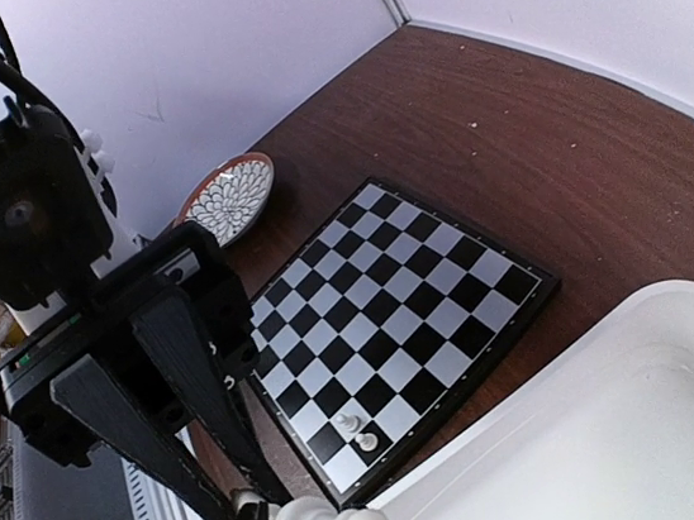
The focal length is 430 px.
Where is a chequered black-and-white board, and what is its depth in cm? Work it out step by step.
Position in the image: (398, 306)
Edge pixels: (282, 430), (473, 230)
Span in the image = sqrt((473 - 282)**2 + (430 - 230)**2) = 277 px
True span ~ 27.4 cm
Depth = focal length * true span / span in the image = 430 * 27.4 / 277 = 42.5 cm
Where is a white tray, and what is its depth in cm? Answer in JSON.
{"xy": [561, 501], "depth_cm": 25.4}
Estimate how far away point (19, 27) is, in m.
0.514
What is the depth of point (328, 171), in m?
0.603
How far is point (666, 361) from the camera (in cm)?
24.9
